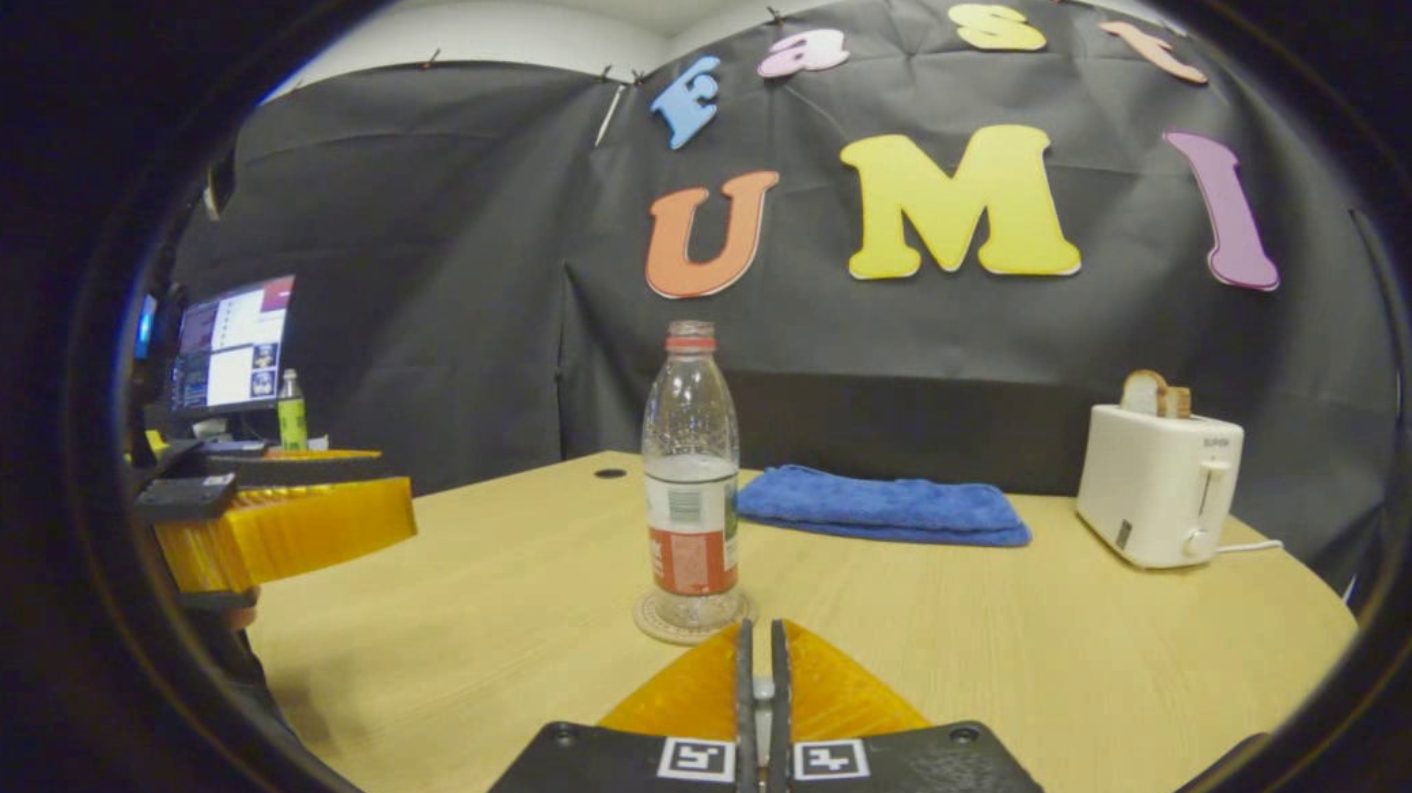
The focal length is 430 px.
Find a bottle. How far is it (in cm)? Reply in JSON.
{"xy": [688, 416], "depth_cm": 24.7}
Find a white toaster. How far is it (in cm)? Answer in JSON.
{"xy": [1128, 513], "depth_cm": 30.1}
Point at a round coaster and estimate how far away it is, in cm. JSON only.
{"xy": [646, 613], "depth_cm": 27.8}
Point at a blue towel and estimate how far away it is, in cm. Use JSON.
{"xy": [911, 511], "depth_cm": 44.6}
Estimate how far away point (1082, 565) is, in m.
0.313
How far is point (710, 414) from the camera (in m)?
0.252
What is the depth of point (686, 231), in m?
0.779
